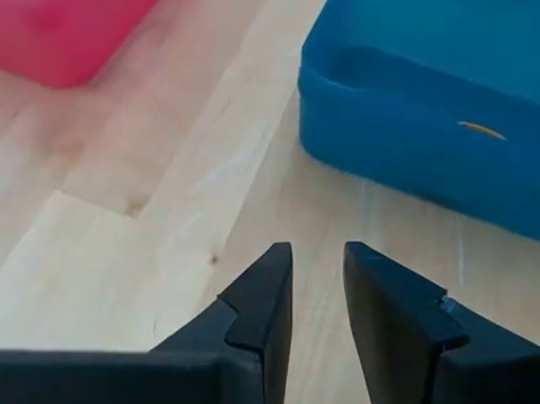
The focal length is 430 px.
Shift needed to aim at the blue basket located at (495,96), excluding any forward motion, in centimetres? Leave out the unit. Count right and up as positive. 13.6, 1.8
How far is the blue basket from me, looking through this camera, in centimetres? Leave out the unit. 29.1
